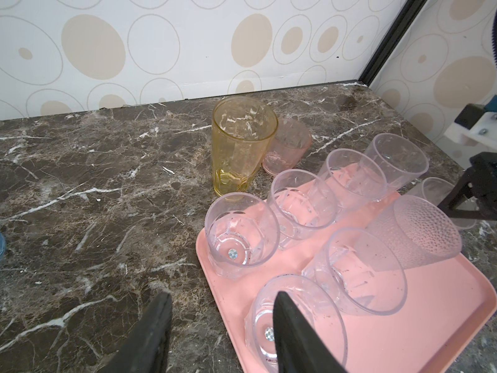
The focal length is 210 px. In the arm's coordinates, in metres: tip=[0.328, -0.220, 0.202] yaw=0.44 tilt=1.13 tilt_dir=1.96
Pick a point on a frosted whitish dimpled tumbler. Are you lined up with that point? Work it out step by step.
Frosted whitish dimpled tumbler: pixel (413, 227)
Spot straight below the gripper: (199, 341)
Error right in the picture ≈ 0.239 m
Error up in the picture ≈ 0.096 m
Picture right, in the arm's axes = (cos(yaw), sin(yaw)) = (cos(0.44), sin(0.44)) = (0.905, 0.426)
Picture up, in the arm's axes = (-sin(yaw), cos(yaw)) = (-0.426, 0.905)
Move = error right * picture right + error up * picture up = 0.239 * (0.905, 0.426) + 0.096 * (-0.426, 0.905) = (0.175, 0.189) m
New position = tip + move = (0.328, -0.220) + (0.175, 0.189) = (0.503, -0.031) m
Length of the move = sqrt(0.175^2 + 0.189^2) = 0.258 m
Lined up (within 0.02 m)? 0.258 >= 0.02, so no
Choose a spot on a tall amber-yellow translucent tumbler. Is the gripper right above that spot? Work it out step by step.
Tall amber-yellow translucent tumbler: pixel (245, 121)
Spot straight below the gripper: (199, 341)
Error right in the picture ≈ 0.046 m
Error up in the picture ≈ 0.231 m
Picture right, in the arm's axes = (cos(yaw), sin(yaw)) = (cos(0.44), sin(0.44)) = (0.905, 0.426)
Picture up, in the arm's axes = (-sin(yaw), cos(yaw)) = (-0.426, 0.905)
Move = error right * picture right + error up * picture up = 0.046 * (0.905, 0.426) + 0.231 * (-0.426, 0.905) = (-0.057, 0.229) m
New position = tip + move = (0.328, -0.220) + (-0.057, 0.229) = (0.271, 0.009) m
Length of the move = sqrt((-0.057)^2 + 0.229^2) = 0.236 m
Lined up (within 0.02 m)? 0.236 >= 0.02, so no
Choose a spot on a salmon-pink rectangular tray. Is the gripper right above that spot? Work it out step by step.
Salmon-pink rectangular tray: pixel (417, 339)
Spot straight below the gripper: (199, 341)
Error right in the picture ≈ 0.278 m
Error up in the picture ≈ 0.001 m
Picture right, in the arm's axes = (cos(yaw), sin(yaw)) = (cos(0.44), sin(0.44)) = (0.905, 0.426)
Picture up, in the arm's axes = (-sin(yaw), cos(yaw)) = (-0.426, 0.905)
Move = error right * picture right + error up * picture up = 0.278 * (0.905, 0.426) + 0.001 * (-0.426, 0.905) = (0.251, 0.119) m
New position = tip + move = (0.328, -0.220) + (0.251, 0.119) = (0.579, -0.101) m
Length of the move = sqrt(0.251^2 + 0.119^2) = 0.278 m
Lined up (within 0.02 m)? 0.278 >= 0.02, so no
